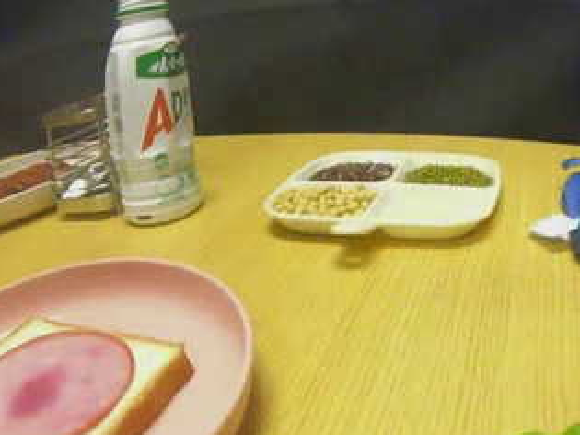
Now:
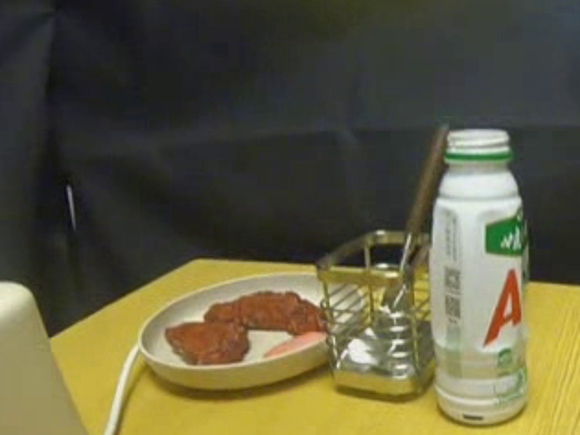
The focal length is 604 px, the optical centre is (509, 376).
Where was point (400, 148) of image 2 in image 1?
hidden
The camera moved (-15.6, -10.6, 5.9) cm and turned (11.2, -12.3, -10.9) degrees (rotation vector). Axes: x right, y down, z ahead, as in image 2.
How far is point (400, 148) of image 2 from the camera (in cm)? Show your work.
Same point in image 1: hidden, so can't triangulate
Depth: about 69.3 cm
